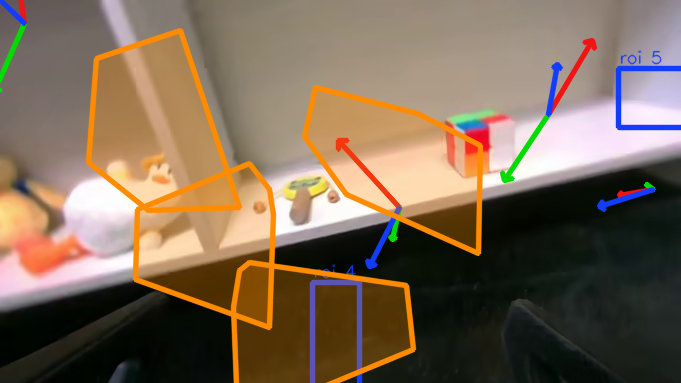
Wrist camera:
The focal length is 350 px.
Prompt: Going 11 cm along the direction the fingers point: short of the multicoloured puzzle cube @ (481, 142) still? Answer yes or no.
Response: yes

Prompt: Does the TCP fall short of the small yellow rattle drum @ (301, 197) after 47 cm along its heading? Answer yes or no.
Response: no

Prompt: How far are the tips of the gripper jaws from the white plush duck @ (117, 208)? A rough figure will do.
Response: Something like 29 cm.

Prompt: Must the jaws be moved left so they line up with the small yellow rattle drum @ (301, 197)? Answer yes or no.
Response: yes

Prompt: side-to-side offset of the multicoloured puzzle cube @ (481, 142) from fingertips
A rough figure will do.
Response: Something like 13 cm to the right.

